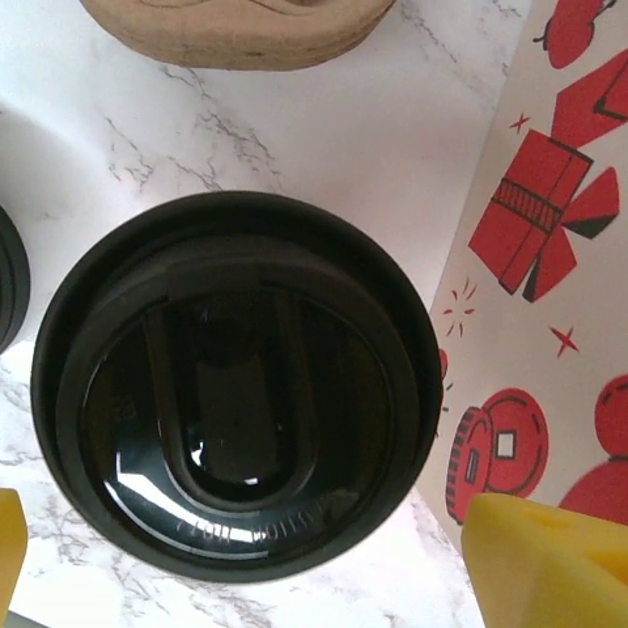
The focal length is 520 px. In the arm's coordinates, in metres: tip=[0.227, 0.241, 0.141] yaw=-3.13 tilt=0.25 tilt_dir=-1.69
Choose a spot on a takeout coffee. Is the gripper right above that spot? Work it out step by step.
Takeout coffee: pixel (236, 380)
Going straight down, the gripper lands at: (244, 501)
Gap right in the picture ≈ -0.002 m
Gap up in the picture ≈ 0.024 m
Picture right, in the arm's axes = (cos(yaw), sin(yaw)) = (cos(-3.13), sin(-3.13)) = (-1.000, -0.012)
Picture up, in the arm's axes = (-sin(yaw), cos(yaw)) = (0.012, -1.000)
Move = gap right · picture right + gap up · picture up = -0.002 · (-1.000, -0.012) + 0.024 · (0.012, -1.000) = (0.002, -0.024) m
Target = tip + move = (0.227, 0.241) + (0.002, -0.024) = (0.229, 0.217) m
Length of the move = √(0.002² + (-0.024)²) = 0.024 m
Lined up (within 0.02 m)? 0.024 ≥ 0.02, so no
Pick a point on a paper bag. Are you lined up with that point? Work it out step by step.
Paper bag: pixel (595, 262)
Going straight down, the gripper lands at: (244, 501)
Gap right in the picture ≈ 0.094 m
Gap up in the picture ≈ 0.042 m
Picture right, in the arm's axes = (cos(yaw), sin(yaw)) = (cos(-3.13), sin(-3.13)) = (-1.000, -0.012)
Picture up, in the arm's axes = (-sin(yaw), cos(yaw)) = (0.012, -1.000)
Move = gap right · picture right + gap up · picture up = 0.094 · (-1.000, -0.012) + 0.042 · (0.012, -1.000) = (-0.093, -0.043) m
Target = tip + move = (0.227, 0.241) + (-0.093, -0.043) = (0.134, 0.198) m
Length of the move = √((-0.093)² + (-0.043)²) = 0.102 m
Lined up (within 0.02 m)? 0.102 ≥ 0.02, so no
